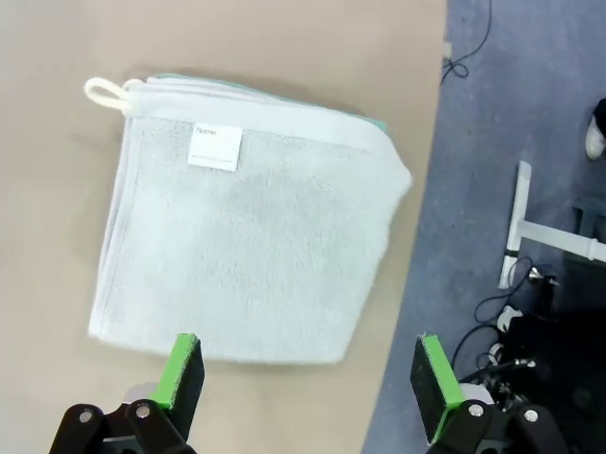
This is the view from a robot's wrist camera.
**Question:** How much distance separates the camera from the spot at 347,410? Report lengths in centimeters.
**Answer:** 32.1 cm

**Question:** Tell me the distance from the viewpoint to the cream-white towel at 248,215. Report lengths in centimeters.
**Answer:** 24.8 cm

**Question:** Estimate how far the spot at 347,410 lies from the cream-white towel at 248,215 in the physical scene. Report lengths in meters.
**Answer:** 0.208 m

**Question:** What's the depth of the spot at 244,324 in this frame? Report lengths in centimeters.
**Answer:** 25.6 cm

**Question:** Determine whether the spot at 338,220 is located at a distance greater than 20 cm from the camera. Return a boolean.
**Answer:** True

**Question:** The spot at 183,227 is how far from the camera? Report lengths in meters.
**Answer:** 0.238 m

